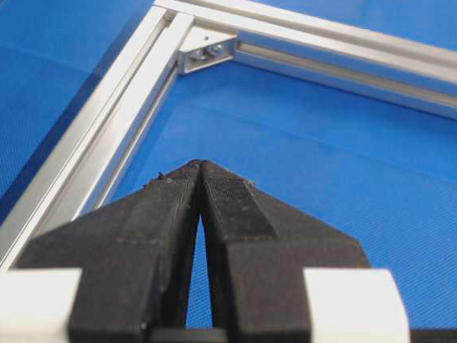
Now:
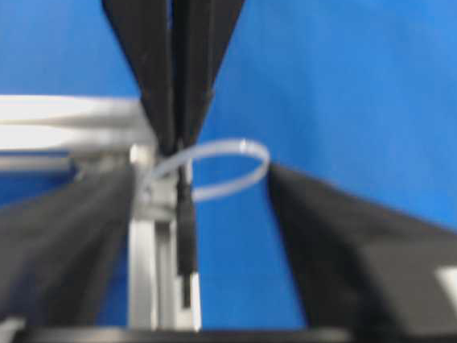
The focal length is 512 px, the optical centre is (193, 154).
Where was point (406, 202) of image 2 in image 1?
out of view
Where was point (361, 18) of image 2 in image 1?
out of view
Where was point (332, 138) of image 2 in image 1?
out of view
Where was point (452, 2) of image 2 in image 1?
out of view
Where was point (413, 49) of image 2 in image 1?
out of view
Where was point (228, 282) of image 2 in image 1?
out of view
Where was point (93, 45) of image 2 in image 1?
out of view
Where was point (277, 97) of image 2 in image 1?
out of view
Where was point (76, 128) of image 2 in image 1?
out of view
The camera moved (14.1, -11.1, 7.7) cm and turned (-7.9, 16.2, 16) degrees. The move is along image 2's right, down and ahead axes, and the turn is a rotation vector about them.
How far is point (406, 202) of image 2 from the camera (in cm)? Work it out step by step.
In image 1: out of view, so can't triangulate
Depth ≈ 28.0 cm
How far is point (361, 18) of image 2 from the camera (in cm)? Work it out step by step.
In image 1: out of view, so can't triangulate
Depth ≈ 35.3 cm
